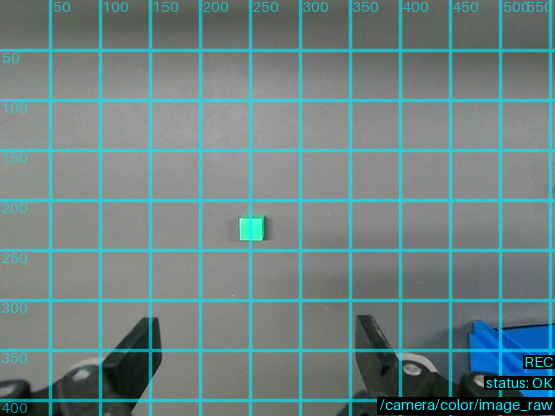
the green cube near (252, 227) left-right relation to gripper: left
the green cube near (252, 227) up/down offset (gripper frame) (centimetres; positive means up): 0.5
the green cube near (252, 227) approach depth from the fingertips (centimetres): 37.0
